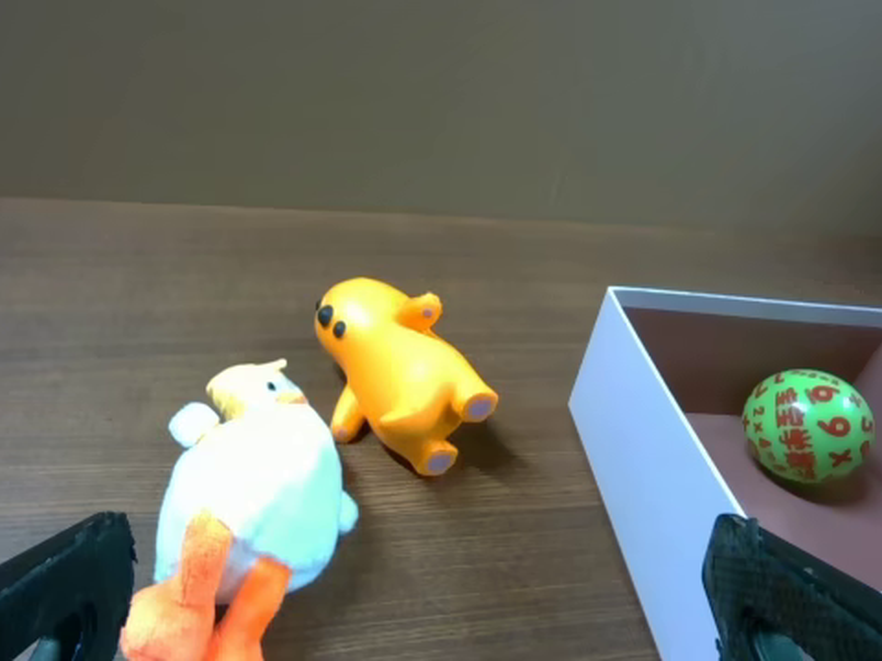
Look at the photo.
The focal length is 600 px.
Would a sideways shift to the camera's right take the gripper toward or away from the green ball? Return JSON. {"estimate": "toward"}
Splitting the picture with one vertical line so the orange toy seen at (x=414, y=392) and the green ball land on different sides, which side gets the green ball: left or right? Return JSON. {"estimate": "right"}
